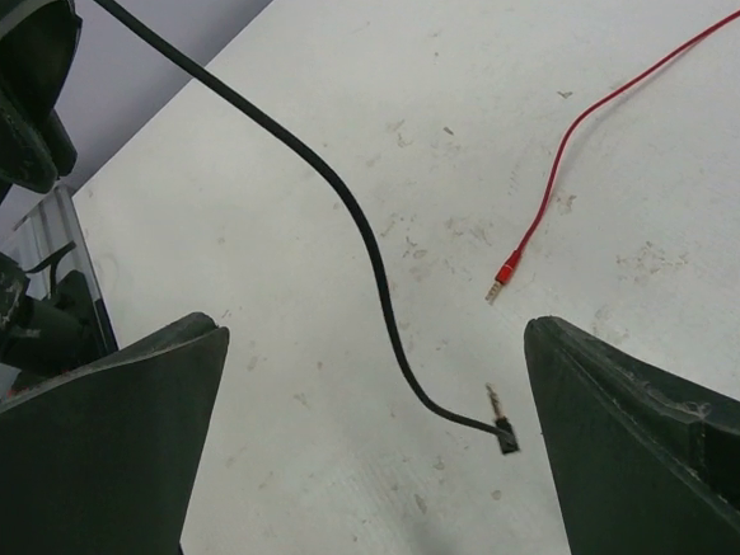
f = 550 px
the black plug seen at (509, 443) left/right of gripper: right
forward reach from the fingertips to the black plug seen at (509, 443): 3.7 cm
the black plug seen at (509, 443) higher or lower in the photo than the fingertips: lower
